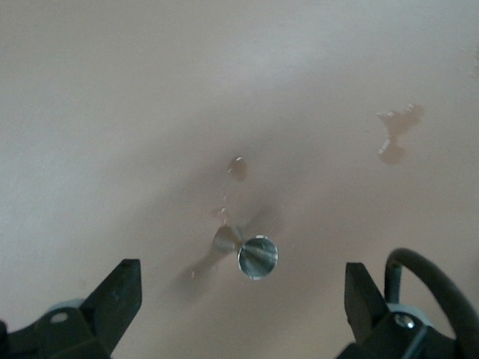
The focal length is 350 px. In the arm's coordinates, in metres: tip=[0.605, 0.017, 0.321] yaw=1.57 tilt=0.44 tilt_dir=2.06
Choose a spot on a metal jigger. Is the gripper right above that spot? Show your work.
Metal jigger: at (257, 252)
Where the gripper would land: (165, 220)
Offset right in the image ~ 0.094 m
Offset up in the image ~ -0.033 m
Image right, in the arm's axes = (cos(yaw), sin(yaw)) = (cos(1.57), sin(1.57)) = (0.001, 1.000)
Image up, in the arm's axes = (-sin(yaw), cos(yaw)) = (-1.000, 0.001)
Move = offset right * image right + offset up * image up = 0.094 * (0.001, 1.000) + (-0.033) * (-1.000, 0.001) = (0.033, 0.094) m
Goal = tip + move = (0.605, 0.017) + (0.033, 0.094) = (0.638, 0.111) m
Distance to move = sqrt(0.033**2 + 0.094**2) = 0.100 m
Lined up (within 0.02 m)? 0.100 >= 0.02, so no
